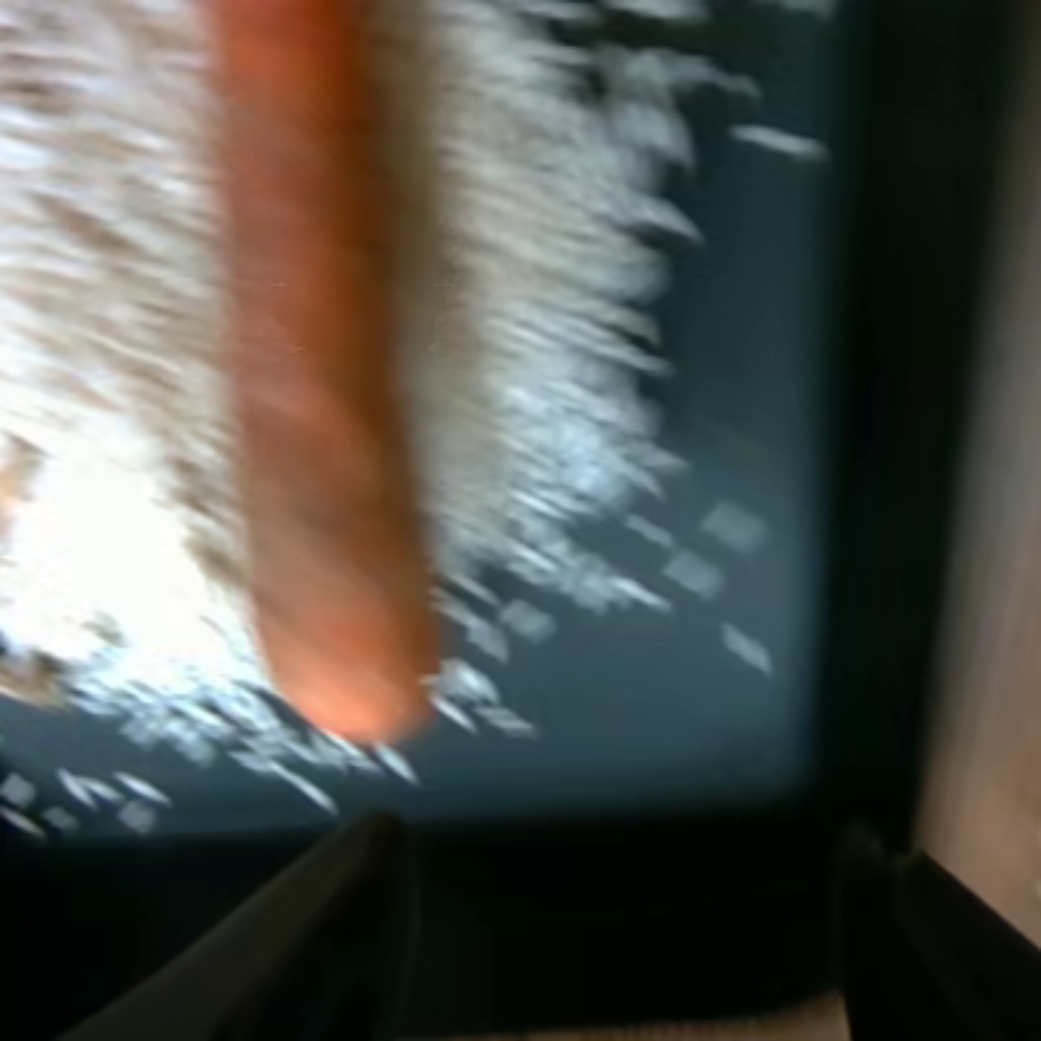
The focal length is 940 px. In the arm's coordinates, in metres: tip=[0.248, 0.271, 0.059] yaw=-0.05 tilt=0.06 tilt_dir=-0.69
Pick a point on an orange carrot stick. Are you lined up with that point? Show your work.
Orange carrot stick: pixel (325, 377)
Spot straight below the gripper: (604, 543)
Error right in the picture ≈ -0.034 m
Error up in the picture ≈ 0.036 m
Picture right, in the arm's axes = (cos(yaw), sin(yaw)) = (cos(-0.05), sin(-0.05)) = (0.999, -0.050)
Picture up, in the arm's axes = (-sin(yaw), cos(yaw)) = (0.050, 0.999)
Move = error right × picture right + error up × picture up = -0.034 × (0.999, -0.050) + 0.036 × (0.050, 0.999) = (-0.032, 0.038) m
Target = tip + move = (0.248, 0.271) + (-0.032, 0.038) = (0.216, 0.309) m
Length of the move = √((-0.032)² + 0.038²) = 0.050 m
Lined up (within 0.02 m)? 0.050 ≥ 0.02, so no
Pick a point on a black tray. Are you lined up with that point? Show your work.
Black tray: pixel (814, 550)
Spot straight below the gripper: (604, 543)
Error right in the picture ≈ 0.034 m
Error up in the picture ≈ -0.001 m
Picture right, in the arm's axes = (cos(yaw), sin(yaw)) = (cos(-0.05), sin(-0.05)) = (0.999, -0.050)
Picture up, in the arm's axes = (-sin(yaw), cos(yaw)) = (0.050, 0.999)
Move = error right × picture right + error up × picture up = 0.034 × (0.999, -0.050) + (-0.001) × (0.050, 0.999) = (0.034, -0.003) m
Target = tip + move = (0.248, 0.271) + (0.034, -0.003) = (0.282, 0.268) m
Length of the move = √(0.034² + (-0.003)²) = 0.034 m
Lined up (within 0.02 m)? 0.034 ≥ 0.02, so no
